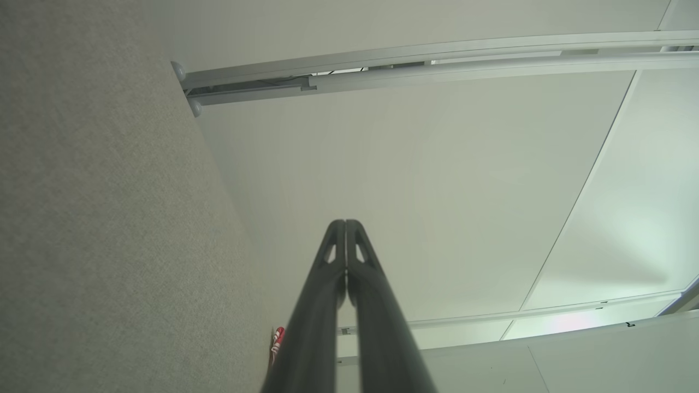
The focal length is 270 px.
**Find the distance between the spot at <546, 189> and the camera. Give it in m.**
Estimated at 0.764 m.

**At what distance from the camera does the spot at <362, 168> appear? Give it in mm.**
About 714 mm from the camera.

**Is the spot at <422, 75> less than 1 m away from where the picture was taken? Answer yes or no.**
Yes.

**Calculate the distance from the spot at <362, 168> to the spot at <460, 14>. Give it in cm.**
Around 38.7 cm.

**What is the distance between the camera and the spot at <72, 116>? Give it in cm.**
15.9 cm from the camera.

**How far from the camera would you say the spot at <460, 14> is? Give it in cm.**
Close to 51.0 cm.

